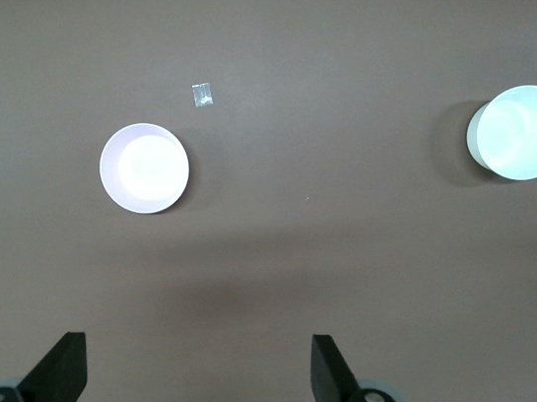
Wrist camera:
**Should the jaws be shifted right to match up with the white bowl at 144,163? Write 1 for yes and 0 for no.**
0

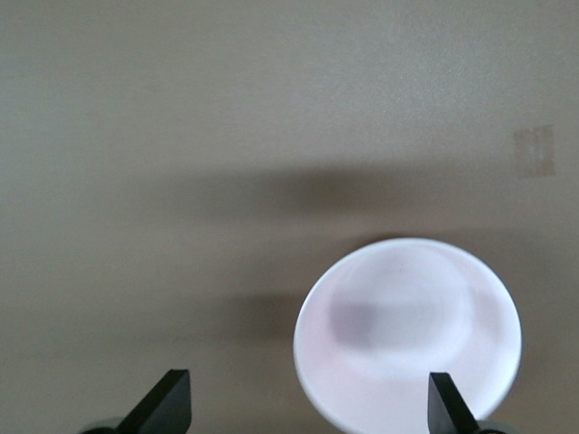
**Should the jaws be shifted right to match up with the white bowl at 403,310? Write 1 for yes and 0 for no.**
1

